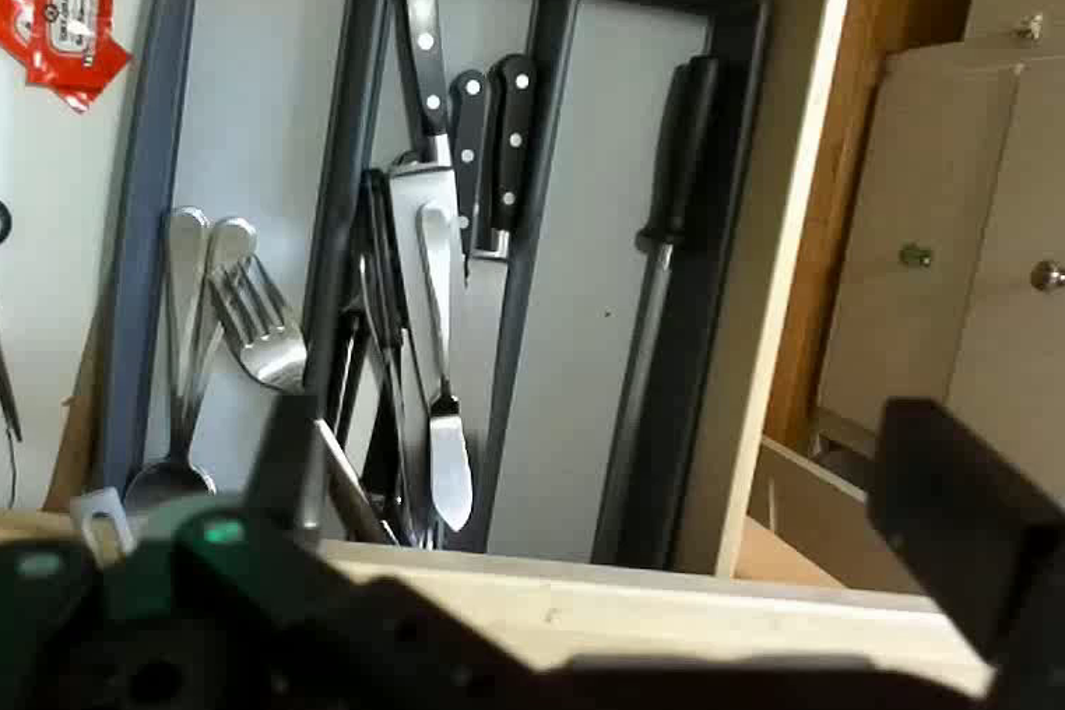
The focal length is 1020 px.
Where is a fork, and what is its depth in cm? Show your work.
Position in the image: (266, 343)
Edges: (228, 344), (289, 314)
Size in the image = sqrt((289 - 228)^2 + (344 - 314)^2) = 68 px
True size: about 4.0 cm
Depth = focal length * true size / size in the image = 1020 * 4.0 / 68 = 60.0 cm
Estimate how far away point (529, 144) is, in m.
0.594
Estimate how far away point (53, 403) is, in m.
0.600
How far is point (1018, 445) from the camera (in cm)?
112.0
